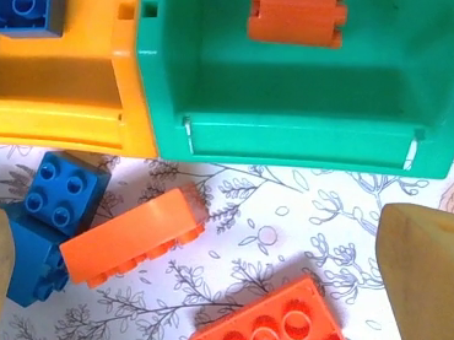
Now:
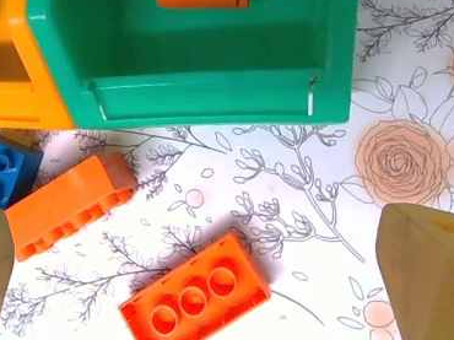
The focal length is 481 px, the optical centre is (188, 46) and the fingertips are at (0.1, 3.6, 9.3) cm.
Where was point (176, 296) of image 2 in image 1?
[247, 335]
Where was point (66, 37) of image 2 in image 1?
[170, 72]
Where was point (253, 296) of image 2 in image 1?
out of view
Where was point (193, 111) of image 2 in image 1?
[287, 154]
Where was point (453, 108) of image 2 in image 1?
out of view
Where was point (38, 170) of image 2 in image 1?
[105, 191]
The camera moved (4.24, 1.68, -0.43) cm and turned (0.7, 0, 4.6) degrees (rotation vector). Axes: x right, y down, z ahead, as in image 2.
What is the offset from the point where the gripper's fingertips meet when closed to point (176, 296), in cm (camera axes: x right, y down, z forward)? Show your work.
In image 1: (247, 335)
Lens distortion: small
With the camera's turn undone = (247, 335) rotated by (-0.7, 0, -4.6) degrees = (271, 337)
Shift in x = 271 - 176 = 95 px
Pixels from centre = 271 - 188 = 83 px
Depth = (focal length * move right - pixels from centre * move ahead) / shift = (481 * 4.24 - 83 * (-0.43)) / 95 = (2039.44 - (-35.69)) / 95 = 2075.13 / 95 = 21.8 cm
Right of the camera = (x - centre x) * depth / focal length = (176 - 188) * 21.8 / 481 = -0.5 cm
Down from the camera = (y - centre y) * depth / focal length = (296 - 46) * 21.8 / 481 = 11.3 cm
Offset = (right, down, depth) - fingertips = (-0.5, 11.3, 21.8) - (0.1, 3.6, 9.3) = (-0.6, 7.7, 12.5) cm
Between the fingers? no
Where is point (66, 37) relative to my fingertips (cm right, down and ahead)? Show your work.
In image 1: (170, 72)
Lens distortion: small
With the camera's turn undone = (170, 72) rotated by (-0.7, 0, -4.6) degrees = (172, 79)
Shift in x = 172 - 66 = 106 px
Pixels from centre = 172 - 188 = -16 px
Depth = (focal length * move right - pixels from centre * move ahead) / shift = (481 * 4.24 - (-16) * (-0.43)) / 106 = (2039.44 - 6.88) / 106 = 2032.56 / 106 = 19.2 cm
Right of the camera = (x - centre x) * depth / focal length = (66 - 188) * 19.2 / 481 = -4.9 cm
Down from the camera = (y - centre y) * depth / focal length = (37 - 46) * 19.2 / 481 = -0.4 cm
Offset = (right, down, depth) - fingertips = (-4.9, -0.4, 19.2) - (0.1, 3.6, 9.3) = (-5.0, -4.0, 9.9) cm
Between the fingers? no
